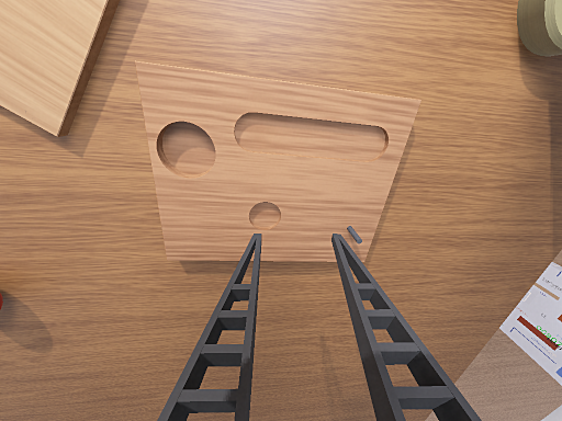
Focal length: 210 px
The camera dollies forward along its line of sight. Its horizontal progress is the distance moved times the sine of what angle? 28°
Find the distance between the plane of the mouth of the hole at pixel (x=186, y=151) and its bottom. 0.011 m
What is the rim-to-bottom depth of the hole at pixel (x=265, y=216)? 0.005 m
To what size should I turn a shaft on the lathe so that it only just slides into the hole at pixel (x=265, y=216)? 0.029 m
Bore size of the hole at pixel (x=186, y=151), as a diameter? 0.041 m
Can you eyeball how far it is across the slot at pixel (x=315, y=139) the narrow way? 0.028 m
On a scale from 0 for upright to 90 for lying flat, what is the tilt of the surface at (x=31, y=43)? 90°
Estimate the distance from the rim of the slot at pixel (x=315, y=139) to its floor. 0.005 m
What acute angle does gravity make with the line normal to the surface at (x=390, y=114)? 0°
